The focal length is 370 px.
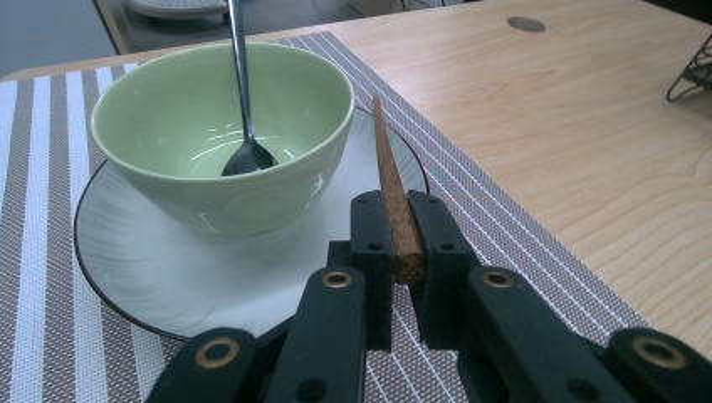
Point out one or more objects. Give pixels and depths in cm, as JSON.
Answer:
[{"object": "white plate", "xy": [126, 259], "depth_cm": 17.7}, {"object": "green bowl", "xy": [294, 126], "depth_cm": 23.2}, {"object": "spoon", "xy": [242, 93], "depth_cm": 21.0}]

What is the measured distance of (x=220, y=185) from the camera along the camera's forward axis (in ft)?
0.448

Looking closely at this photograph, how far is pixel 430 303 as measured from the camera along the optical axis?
80 millimetres

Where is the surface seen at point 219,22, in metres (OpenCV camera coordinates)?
(-0.667, -0.868, 1.758)

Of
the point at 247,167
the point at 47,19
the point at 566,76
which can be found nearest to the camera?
the point at 247,167

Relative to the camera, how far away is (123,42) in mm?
1214

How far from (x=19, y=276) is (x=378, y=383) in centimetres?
18.8

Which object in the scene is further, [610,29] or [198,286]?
[610,29]

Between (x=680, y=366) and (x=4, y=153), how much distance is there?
34.8 cm

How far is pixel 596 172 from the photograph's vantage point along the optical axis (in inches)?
10.60

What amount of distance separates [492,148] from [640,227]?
4.26 inches

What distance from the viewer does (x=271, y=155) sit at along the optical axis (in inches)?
8.20

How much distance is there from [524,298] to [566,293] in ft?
0.524

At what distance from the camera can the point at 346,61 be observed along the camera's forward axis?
0.360 meters

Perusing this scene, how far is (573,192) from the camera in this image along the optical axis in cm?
25.3

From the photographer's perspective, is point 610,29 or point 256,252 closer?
point 256,252

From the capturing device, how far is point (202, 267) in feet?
0.608

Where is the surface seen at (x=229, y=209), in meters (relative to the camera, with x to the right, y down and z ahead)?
(-0.054, 0.003, 0.154)
